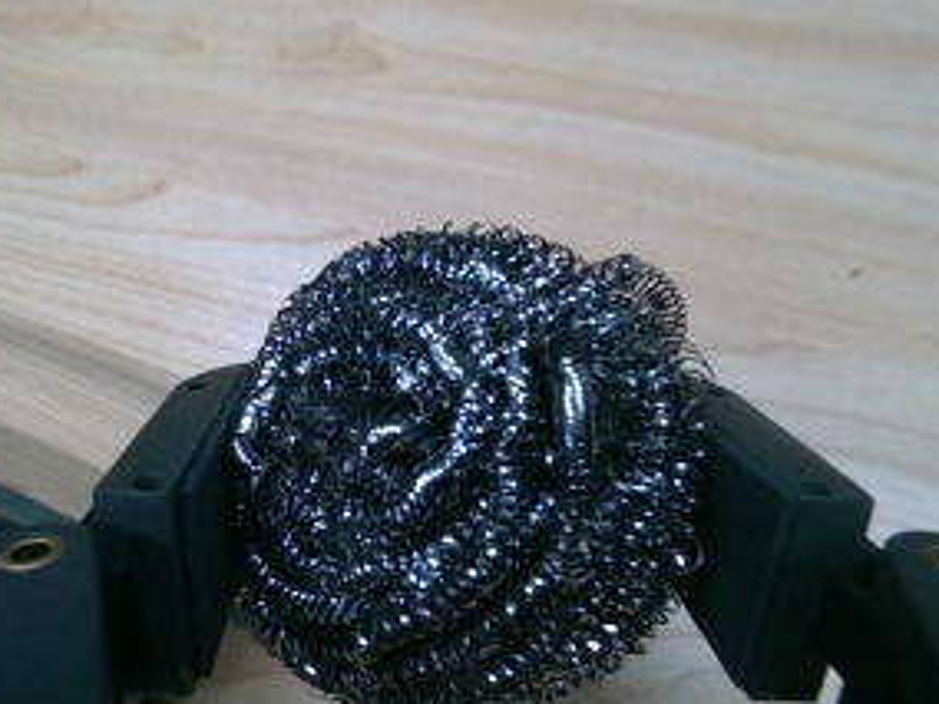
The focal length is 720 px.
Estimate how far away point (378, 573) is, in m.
0.079
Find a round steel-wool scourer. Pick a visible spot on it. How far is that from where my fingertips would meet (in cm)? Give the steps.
Where the fingertips would meet: pixel (445, 438), depth ≈ 11.2 cm
Round steel-wool scourer: pixel (471, 424), depth ≈ 7.8 cm
Ahead = object depth - fingertip depth = 7.8 - 11.2 = -3.4 cm
Right of the fingertips ≈ 0.0 cm
Down from the fingertips ≈ -0.3 cm
Straight-line distance = √(ahead² + right² + down²) = √((-3.4)² + 0.0² + (-0.3)²) = 3.4 cm
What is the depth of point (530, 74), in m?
0.208
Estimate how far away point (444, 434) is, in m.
0.080
